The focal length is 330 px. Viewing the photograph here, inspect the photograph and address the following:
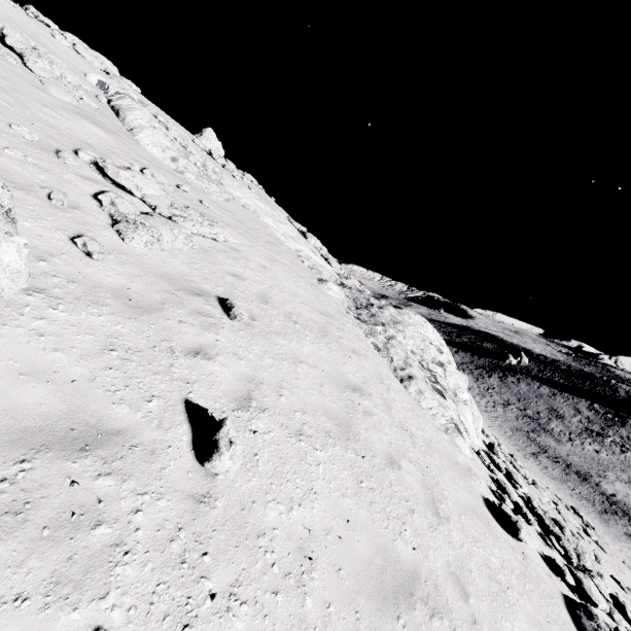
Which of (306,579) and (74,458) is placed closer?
(74,458)

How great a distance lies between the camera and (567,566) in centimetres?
854

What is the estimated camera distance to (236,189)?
20.1 metres

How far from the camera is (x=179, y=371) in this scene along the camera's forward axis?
485 centimetres

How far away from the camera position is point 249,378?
19.0 ft

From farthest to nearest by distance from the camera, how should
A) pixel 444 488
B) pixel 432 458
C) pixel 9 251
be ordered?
pixel 432 458 > pixel 444 488 > pixel 9 251

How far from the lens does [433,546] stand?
17.5ft

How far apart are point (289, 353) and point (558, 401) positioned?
222ft

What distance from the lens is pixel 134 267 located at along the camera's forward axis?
634 centimetres

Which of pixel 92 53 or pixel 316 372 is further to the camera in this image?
pixel 92 53

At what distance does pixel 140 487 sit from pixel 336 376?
5.31 metres

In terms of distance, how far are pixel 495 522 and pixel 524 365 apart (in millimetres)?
74906

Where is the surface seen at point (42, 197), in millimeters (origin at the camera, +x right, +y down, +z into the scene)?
(-5239, -2273, 6295)

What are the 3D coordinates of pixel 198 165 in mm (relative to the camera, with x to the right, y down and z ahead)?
(-6227, -7959, 17414)

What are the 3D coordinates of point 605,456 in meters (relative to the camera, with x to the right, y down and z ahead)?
(39.18, 19.04, 44.69)

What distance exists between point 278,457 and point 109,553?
233 centimetres

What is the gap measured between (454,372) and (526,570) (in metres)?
9.39

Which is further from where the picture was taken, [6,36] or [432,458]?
[6,36]

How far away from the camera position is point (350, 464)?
5.59 metres

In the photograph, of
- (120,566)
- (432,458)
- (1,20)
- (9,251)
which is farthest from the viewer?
(1,20)

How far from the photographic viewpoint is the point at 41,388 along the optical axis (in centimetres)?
340

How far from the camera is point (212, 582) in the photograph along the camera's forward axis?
2951 mm

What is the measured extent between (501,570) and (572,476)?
40.3m
